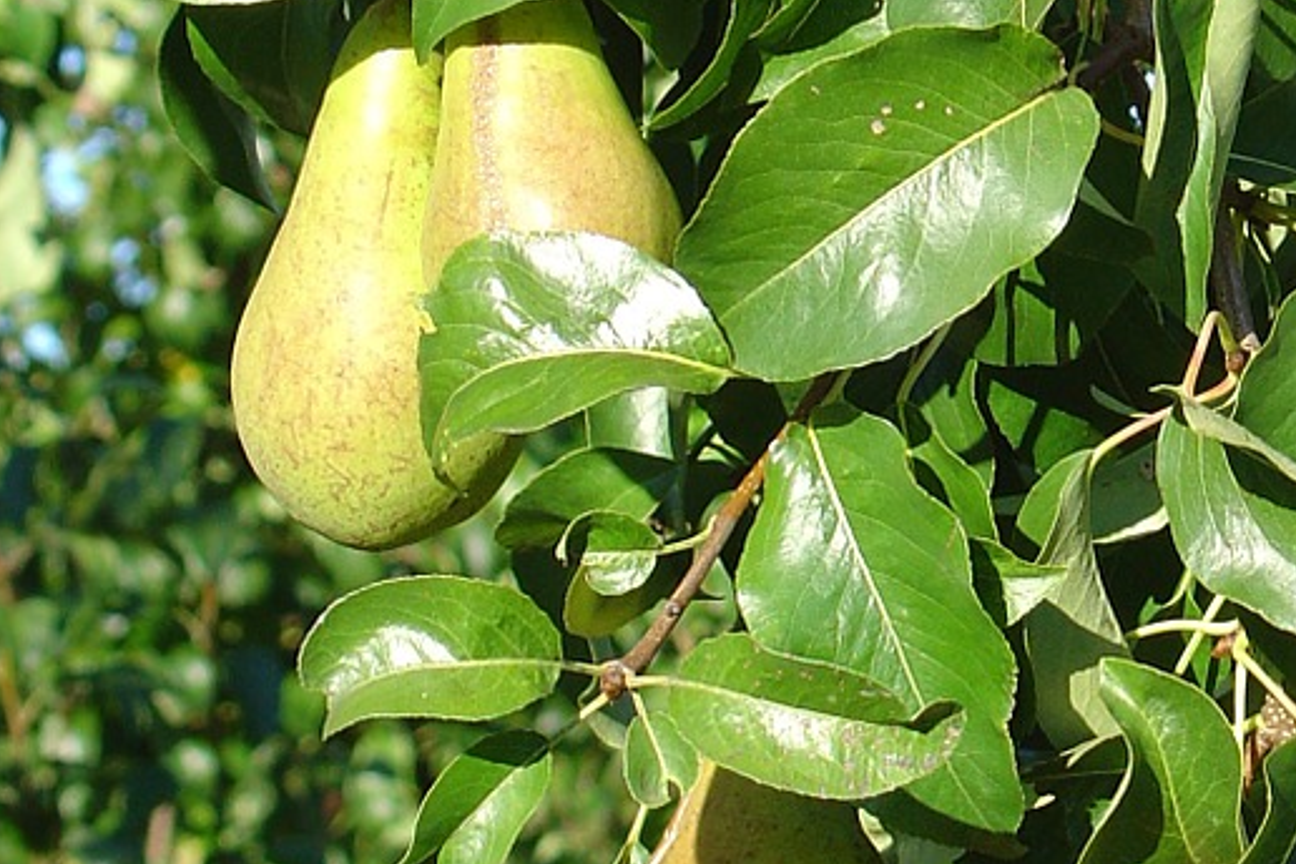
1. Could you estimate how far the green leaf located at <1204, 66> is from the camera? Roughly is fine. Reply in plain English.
37 inches from the camera.
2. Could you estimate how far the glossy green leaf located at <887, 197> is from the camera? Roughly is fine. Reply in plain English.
37 inches from the camera.
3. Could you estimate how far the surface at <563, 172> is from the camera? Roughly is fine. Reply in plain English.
39 inches from the camera.
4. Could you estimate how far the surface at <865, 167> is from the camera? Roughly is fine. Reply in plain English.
37 inches from the camera.
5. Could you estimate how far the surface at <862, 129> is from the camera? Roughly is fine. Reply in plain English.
37 inches from the camera.
